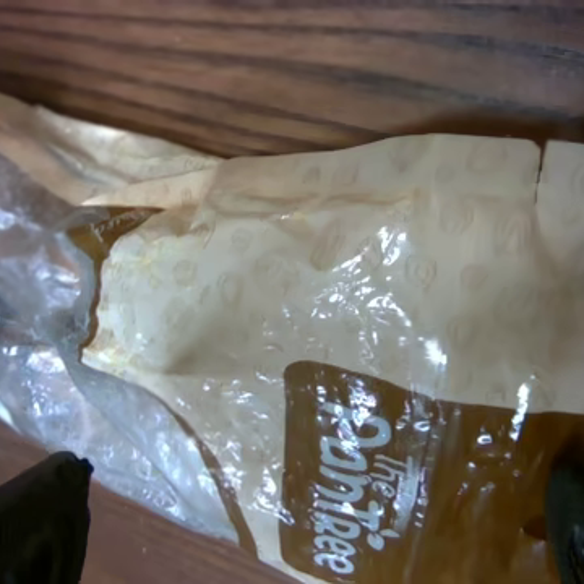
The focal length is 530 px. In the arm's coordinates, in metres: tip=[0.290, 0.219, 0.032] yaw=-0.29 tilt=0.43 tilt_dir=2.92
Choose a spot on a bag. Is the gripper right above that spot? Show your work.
Bag: at (351, 325)
Where the gripper would land: (353, 442)
Error right in the image ≈ -0.003 m
Error up in the image ≈ 0.024 m
Image right, in the arm's axes = (cos(yaw), sin(yaw)) = (cos(-0.29), sin(-0.29)) = (0.958, -0.286)
Image up, in the arm's axes = (-sin(yaw), cos(yaw)) = (0.286, 0.958)
Move = error right × image right + error up × image up = -0.003 × (0.958, -0.286) + 0.024 × (0.286, 0.958) = (0.004, 0.024) m
Target = tip + move = (0.290, 0.219) + (0.004, 0.024) = (0.294, 0.243) m
Length of the move = √(0.004² + 0.024²) = 0.024 m
Lined up (within 0.02 m)? 0.024 ≥ 0.02, so no
